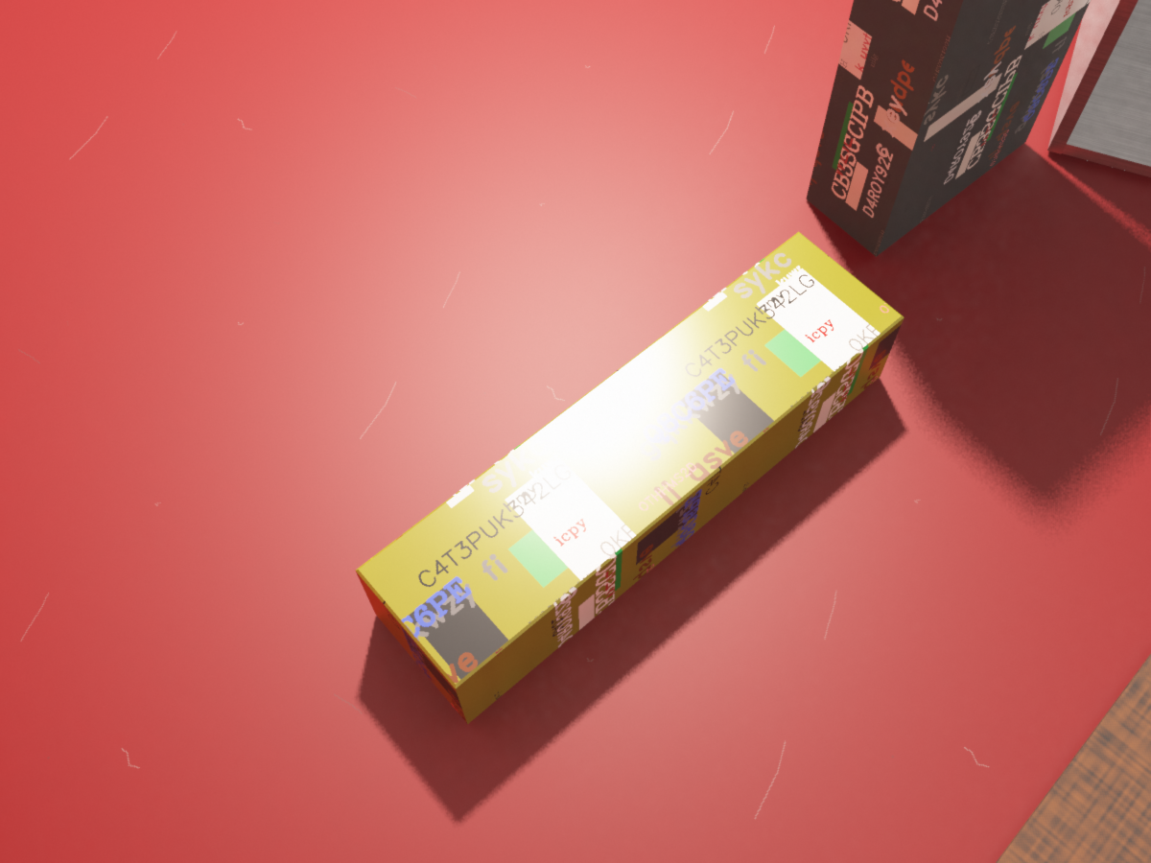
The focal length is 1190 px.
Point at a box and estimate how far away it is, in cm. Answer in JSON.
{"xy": [627, 474], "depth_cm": 36.6}
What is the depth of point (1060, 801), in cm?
35.3
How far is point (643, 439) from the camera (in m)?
0.372
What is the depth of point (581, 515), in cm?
36.0
